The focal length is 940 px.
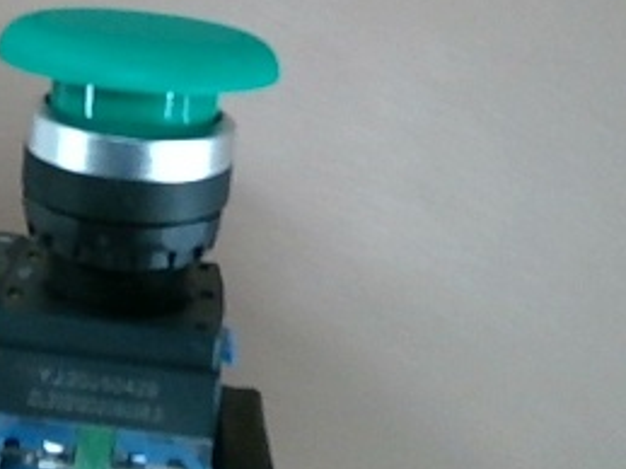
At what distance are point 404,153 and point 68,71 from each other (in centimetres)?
22.8

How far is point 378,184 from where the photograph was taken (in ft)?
1.11

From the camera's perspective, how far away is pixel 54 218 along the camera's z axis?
127 millimetres

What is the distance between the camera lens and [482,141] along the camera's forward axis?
1.114 feet

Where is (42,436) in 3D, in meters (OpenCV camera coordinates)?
(-0.038, 0.028, 0.132)

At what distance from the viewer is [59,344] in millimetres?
126

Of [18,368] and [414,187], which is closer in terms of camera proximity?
[18,368]

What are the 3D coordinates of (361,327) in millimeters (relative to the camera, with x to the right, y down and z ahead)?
(16, 32, 343)

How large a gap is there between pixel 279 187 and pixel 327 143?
23 millimetres

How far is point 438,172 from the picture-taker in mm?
339

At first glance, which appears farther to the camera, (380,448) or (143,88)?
(380,448)

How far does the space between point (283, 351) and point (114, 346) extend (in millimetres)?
216

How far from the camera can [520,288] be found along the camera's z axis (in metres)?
0.35

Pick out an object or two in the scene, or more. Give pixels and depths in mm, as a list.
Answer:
- green cap [134, 49]: 119 mm

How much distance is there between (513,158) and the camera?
1.119ft

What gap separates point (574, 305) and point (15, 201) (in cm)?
20.0

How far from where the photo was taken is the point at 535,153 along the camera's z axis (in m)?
0.34
